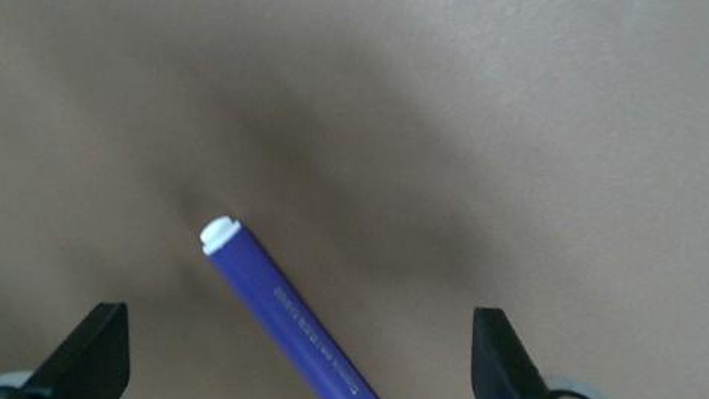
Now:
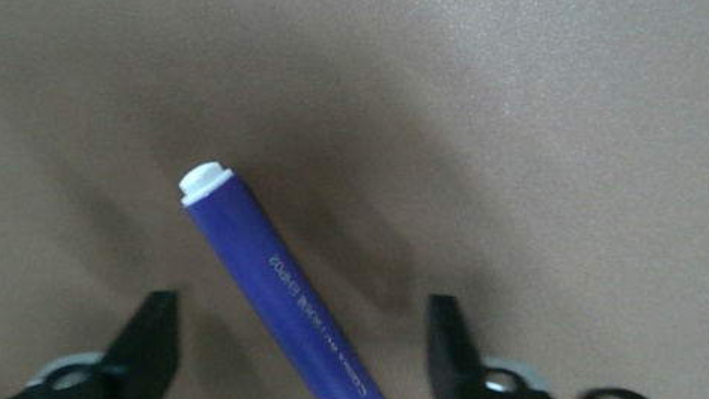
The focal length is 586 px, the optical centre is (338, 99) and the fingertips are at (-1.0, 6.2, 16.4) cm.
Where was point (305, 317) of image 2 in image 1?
[303, 334]
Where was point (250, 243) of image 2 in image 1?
[257, 279]
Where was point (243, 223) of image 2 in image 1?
[251, 266]
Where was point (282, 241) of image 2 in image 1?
[284, 277]
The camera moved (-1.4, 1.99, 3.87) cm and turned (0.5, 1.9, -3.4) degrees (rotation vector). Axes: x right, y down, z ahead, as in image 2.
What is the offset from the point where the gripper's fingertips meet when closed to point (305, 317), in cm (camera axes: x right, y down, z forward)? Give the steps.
Match in image 1: (303, 334)
Lens distortion: small
Corrected for the turn = (303, 334) rotated by (-0.5, -1.9, 3.4) degrees = (269, 338)
Shift in x = 269 - 305 = -36 px
Pixels from centre = 269 - 338 = -69 px
Depth = (focal length · move right - pixels from centre · move ahead) / shift = (586 · (-1.4) - (-69) · 3.87) / (-36) = (-820.4 - (-267.03)) / (-36) = -553.37 / (-36) = 15.4 cm
Right of the camera = (x - centre x) · depth / focal length = (305 - 338) · 15.4 / 586 = -0.9 cm
Down from the camera = (y - centre y) · depth / focal length = (317 - 99) · 15.4 / 586 = 5.7 cm
From the fingertips = (right, down, depth) - fingertips = (-0.9, 5.7, 15.4) - (-1.0, 6.2, 16.4) = (0.1, -0.5, -1.0) cm
Between the fingers? yes
